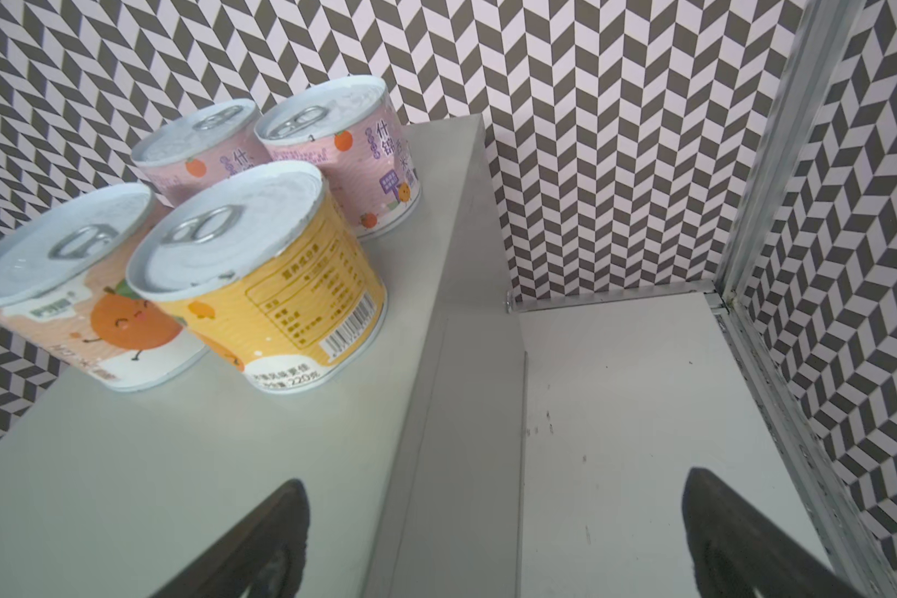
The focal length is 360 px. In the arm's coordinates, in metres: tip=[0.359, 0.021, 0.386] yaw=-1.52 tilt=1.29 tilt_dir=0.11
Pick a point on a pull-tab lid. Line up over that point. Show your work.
Pull-tab lid: at (236, 225)
Spot straight below the gripper: (497, 533)
Gap right in the picture ≈ -0.086 m
Gap up in the picture ≈ 0.085 m
Picture right, in the arm's axes = (cos(yaw), sin(yaw)) = (cos(-1.52), sin(-1.52)) = (0.051, -0.999)
Picture up, in the arm's axes = (-sin(yaw), cos(yaw)) = (0.999, 0.051)
Move = gap right * picture right + gap up * picture up = -0.086 * (0.051, -0.999) + 0.085 * (0.999, 0.051) = (0.081, 0.090) m
Target = tip + move = (0.359, 0.021) + (0.081, 0.090) = (0.440, 0.111) m
Length of the move = sqrt(0.081^2 + 0.090^2) = 0.121 m
Lined up before moving (within 0.02 m)? 0.121 >= 0.02, so no
